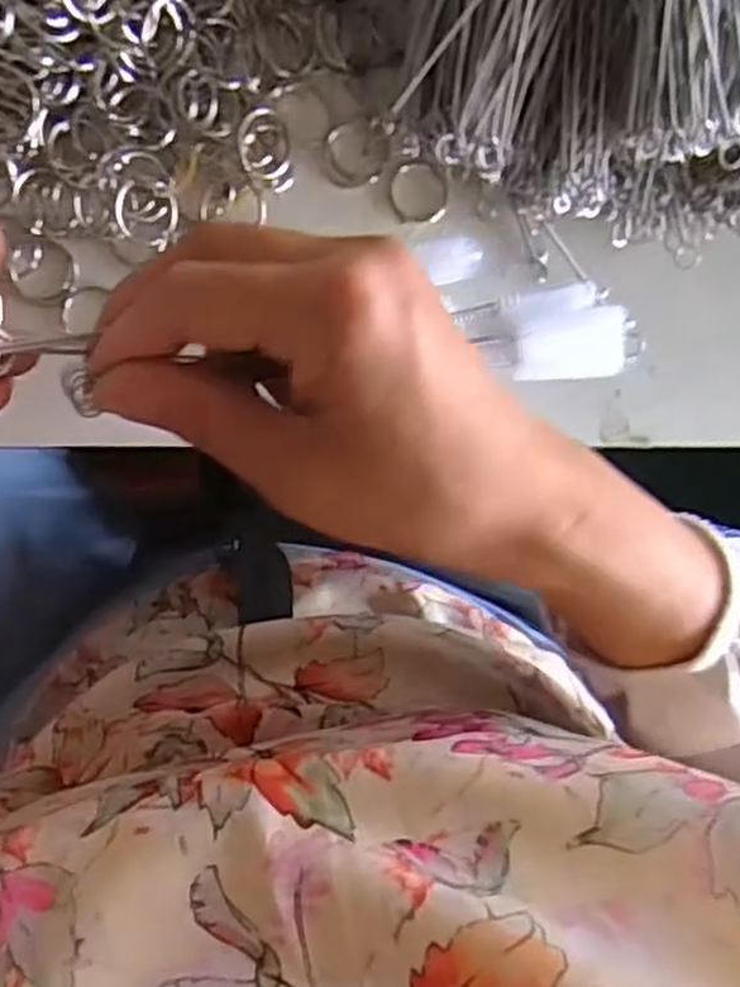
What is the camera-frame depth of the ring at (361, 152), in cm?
34.2
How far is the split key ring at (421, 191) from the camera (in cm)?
34.5
